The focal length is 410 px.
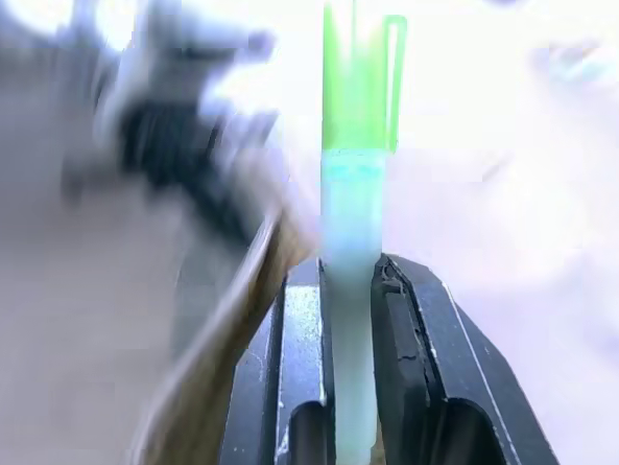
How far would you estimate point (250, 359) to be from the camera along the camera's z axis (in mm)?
64

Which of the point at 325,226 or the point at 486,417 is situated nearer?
the point at 486,417

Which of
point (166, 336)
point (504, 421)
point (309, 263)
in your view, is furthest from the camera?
point (166, 336)

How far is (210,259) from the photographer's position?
246 millimetres

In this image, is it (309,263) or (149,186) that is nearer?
(309,263)

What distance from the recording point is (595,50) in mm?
479

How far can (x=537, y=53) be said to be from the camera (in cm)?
47.1

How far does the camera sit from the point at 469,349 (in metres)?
0.064

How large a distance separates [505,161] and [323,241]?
31.3 centimetres

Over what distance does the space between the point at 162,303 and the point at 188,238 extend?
0.042 metres

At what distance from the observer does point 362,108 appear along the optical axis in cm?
9.2

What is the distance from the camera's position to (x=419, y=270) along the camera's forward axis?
0.285 ft

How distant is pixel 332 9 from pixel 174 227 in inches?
7.45

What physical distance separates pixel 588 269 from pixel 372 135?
281mm

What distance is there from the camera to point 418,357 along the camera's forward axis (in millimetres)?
64

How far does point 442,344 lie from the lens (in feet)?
0.210

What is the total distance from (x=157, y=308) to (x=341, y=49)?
18.6cm

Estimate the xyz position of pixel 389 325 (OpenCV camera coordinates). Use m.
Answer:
(0.013, 0.016, 0.069)

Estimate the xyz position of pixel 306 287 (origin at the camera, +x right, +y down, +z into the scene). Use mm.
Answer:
(-1, 11, 79)

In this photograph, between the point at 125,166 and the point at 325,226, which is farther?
the point at 125,166

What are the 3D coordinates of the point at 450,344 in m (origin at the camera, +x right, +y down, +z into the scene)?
(0.022, 0.017, 0.064)

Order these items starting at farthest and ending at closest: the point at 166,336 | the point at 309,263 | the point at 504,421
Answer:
the point at 166,336
the point at 309,263
the point at 504,421

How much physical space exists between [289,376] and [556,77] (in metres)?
0.517
